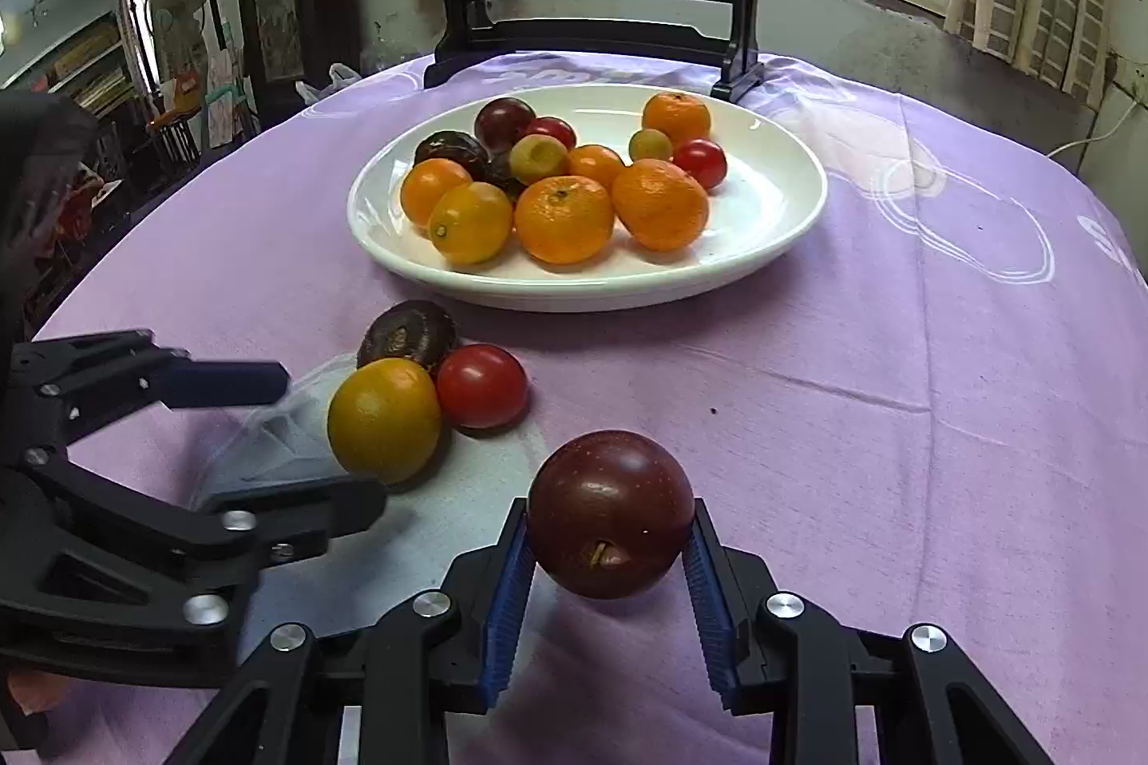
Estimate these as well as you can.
Query: If the photo were rotated 180 degrees, which side of the dark plum would the yellow fruit at [385, 420] be on, left or right?
Result: Right
Query: Two claims: the yellow fruit at [385, 420] is to the left of the dark plum, or the yellow fruit at [385, 420] is to the right of the dark plum, from the camera's view. Which direction appears in the false claim: left or right?
Result: Right
